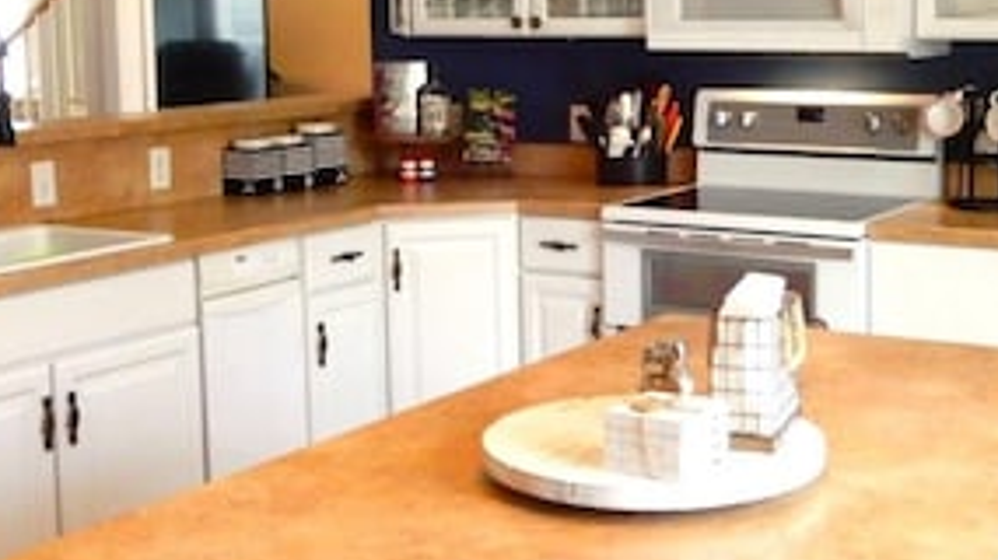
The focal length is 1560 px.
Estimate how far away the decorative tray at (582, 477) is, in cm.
166.0
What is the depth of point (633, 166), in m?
4.418
